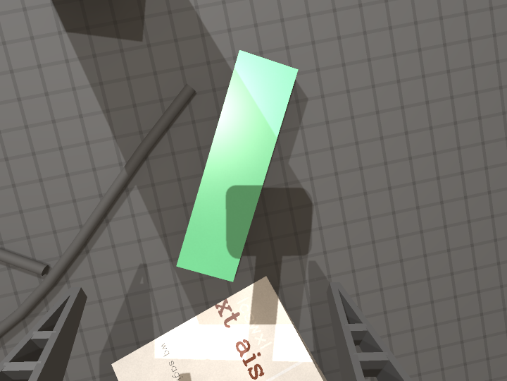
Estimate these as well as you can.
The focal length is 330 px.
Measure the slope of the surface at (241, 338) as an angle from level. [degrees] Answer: 17
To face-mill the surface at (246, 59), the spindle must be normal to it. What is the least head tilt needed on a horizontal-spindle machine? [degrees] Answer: 90
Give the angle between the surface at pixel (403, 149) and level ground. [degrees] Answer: 0
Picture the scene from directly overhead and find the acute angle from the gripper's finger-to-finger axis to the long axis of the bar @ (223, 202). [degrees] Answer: 73
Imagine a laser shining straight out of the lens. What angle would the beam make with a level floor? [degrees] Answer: 84
